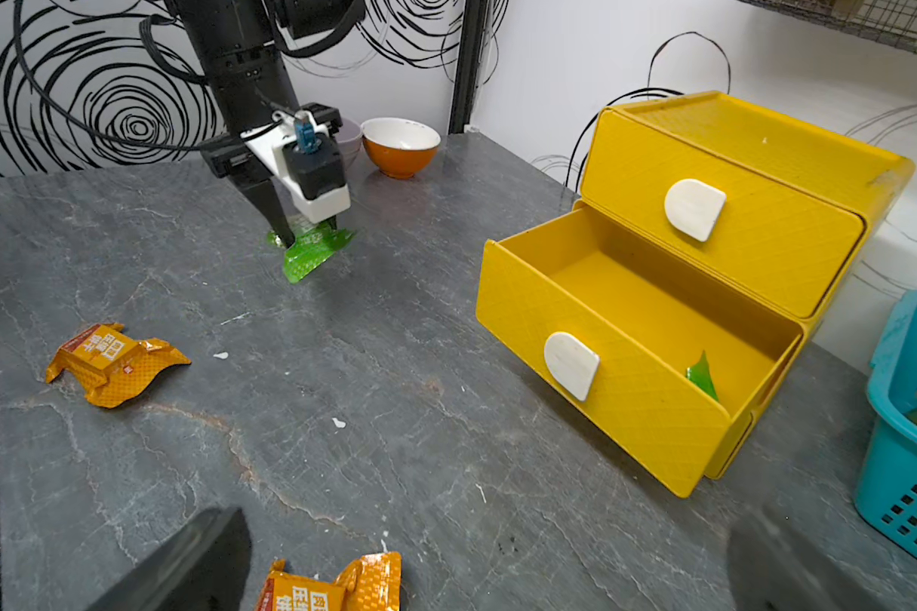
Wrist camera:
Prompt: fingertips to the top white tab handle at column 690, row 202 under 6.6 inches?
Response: No.

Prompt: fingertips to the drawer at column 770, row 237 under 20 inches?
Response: Yes.

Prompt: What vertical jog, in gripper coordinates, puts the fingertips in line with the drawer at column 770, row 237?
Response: Down by 2.1 inches.

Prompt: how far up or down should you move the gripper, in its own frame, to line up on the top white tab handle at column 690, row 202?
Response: Down by 1.7 inches.

